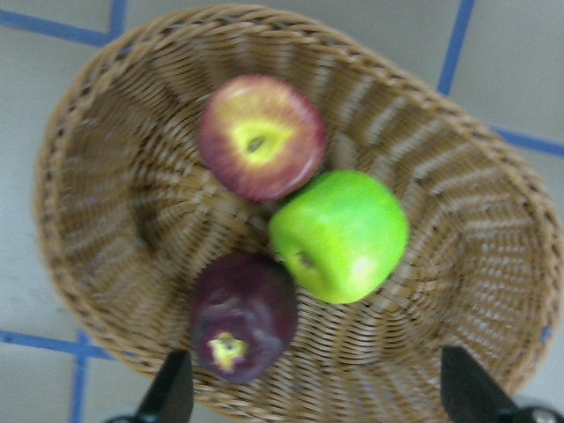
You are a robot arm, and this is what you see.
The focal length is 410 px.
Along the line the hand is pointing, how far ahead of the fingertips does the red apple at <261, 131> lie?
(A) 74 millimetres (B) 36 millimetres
A

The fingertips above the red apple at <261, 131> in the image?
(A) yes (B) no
B

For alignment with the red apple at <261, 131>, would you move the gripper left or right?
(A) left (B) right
A

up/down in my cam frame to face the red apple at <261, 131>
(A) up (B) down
A

